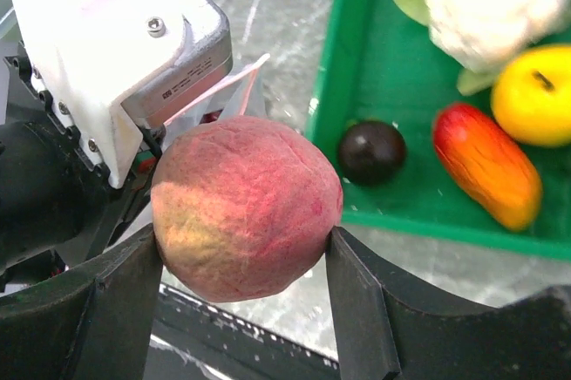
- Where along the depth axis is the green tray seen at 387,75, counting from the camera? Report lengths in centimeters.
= 40.6
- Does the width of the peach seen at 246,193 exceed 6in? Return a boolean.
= False
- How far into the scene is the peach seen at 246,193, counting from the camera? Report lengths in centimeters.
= 11.9
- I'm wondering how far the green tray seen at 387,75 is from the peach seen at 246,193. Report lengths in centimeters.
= 34.2
